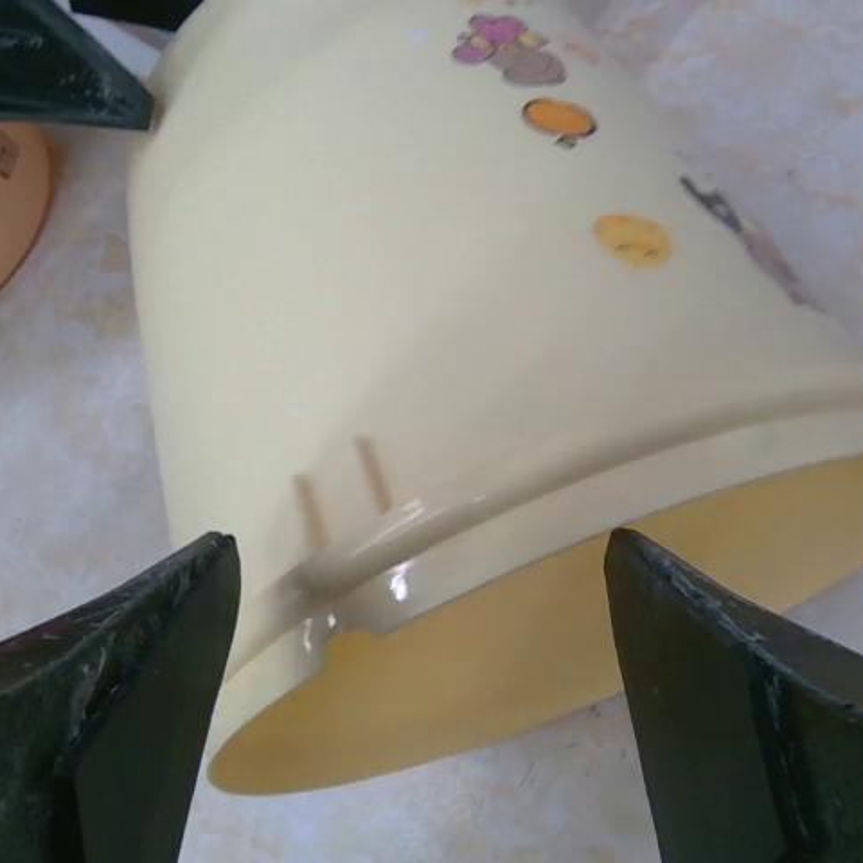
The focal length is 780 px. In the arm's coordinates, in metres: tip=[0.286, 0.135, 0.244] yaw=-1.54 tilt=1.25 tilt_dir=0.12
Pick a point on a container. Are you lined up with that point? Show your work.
Container: pixel (491, 358)
Going straight down, the gripper lands at: (422, 543)
Error right in the picture ≈ 0.015 m
Error up in the picture ≈ 0.035 m
Picture right, in the arm's axes = (cos(yaw), sin(yaw)) = (cos(-1.54), sin(-1.54)) = (0.031, -1.000)
Picture up, in the arm's axes = (-sin(yaw), cos(yaw)) = (1.000, 0.031)
Move = error right * picture right + error up * picture up = 0.015 * (0.031, -1.000) + 0.035 * (1.000, 0.031) = (0.035, -0.014) m
New position = tip + move = (0.286, 0.135) + (0.035, -0.014) = (0.321, 0.121) m
Length of the move = sqrt(0.035^2 + (-0.014)^2) = 0.038 m
Lined up (within 0.02 m)? 0.038 >= 0.02, so no
